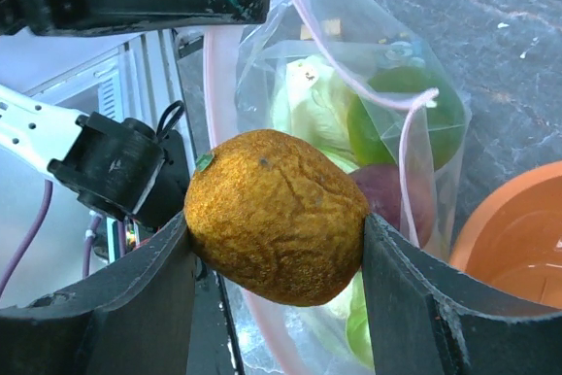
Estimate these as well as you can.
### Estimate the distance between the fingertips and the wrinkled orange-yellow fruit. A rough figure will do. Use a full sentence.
The distance from the fingertips to the wrinkled orange-yellow fruit is 30 millimeters.

